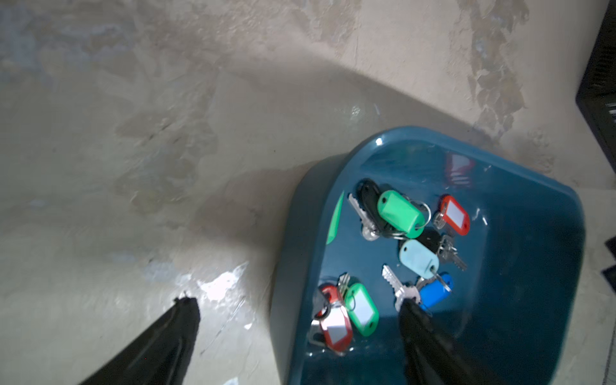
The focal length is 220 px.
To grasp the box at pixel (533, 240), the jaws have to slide right.
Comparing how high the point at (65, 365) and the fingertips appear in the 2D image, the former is lower.
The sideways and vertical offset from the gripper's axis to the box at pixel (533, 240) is 214 millimeters to the right and 41 millimeters down.
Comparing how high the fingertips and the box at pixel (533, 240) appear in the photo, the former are lower.
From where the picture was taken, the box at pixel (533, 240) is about 196 millimeters away.
